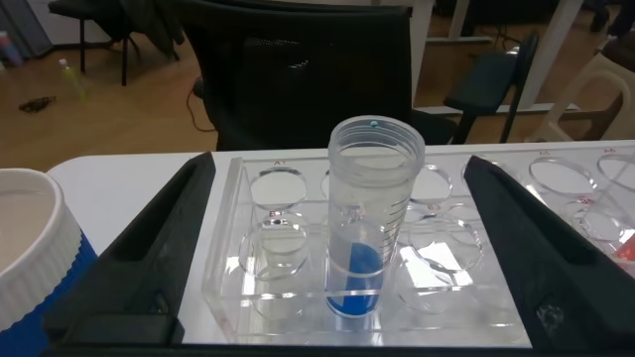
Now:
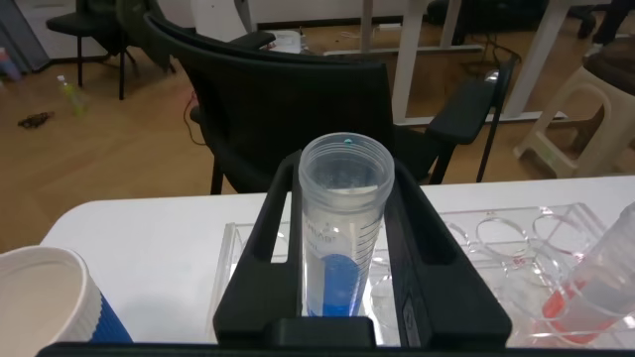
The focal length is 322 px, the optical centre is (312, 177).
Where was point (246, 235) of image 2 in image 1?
[254, 173]
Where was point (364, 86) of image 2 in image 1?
[384, 37]
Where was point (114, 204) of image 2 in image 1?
[107, 159]
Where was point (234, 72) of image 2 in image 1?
[241, 26]
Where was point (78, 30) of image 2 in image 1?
[80, 12]
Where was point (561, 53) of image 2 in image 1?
[573, 45]
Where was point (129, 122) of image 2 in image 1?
[131, 108]
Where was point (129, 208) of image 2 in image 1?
[123, 163]
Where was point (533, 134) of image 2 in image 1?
[545, 124]
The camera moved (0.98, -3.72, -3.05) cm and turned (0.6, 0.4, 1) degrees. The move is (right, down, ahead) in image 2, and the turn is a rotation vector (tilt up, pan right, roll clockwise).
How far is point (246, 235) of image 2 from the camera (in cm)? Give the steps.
Match in image 1: (254, 173)
Lens distortion: small
Without the rotation = (254, 173) rotated by (-0.6, -0.4, -1) degrees = (252, 177)
Parallax in y = 177 − 235 = -58 px
Pixels from centre = 177 − 177 = 0 px
Depth = (focal length × move down − pixels from centre × move ahead) ÷ parallax = (322 × (-3.72) − 0 × (-3.05)) ÷ (-58) = (-1197.84 − 0) ÷ (-58) = -1197.84 ÷ (-58) = 20.7 cm
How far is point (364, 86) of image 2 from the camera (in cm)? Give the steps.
Match in image 1: (384, 37)
Lens distortion: small
Without the rotation = (384, 37) rotated by (-0.6, -0.4, -1) degrees = (379, 40)
Parallax in y = 40 − 86 = -46 px
Pixels from centre = 40 − 177 = -137 px
Depth = (focal length × move down − pixels from centre × move ahead) ÷ parallax = (322 × (-3.72) − (-137) × (-3.05)) ÷ (-46) = (-1197.84 − 417.85) ÷ (-46) = -1615.69 ÷ (-46) = 35.1 cm
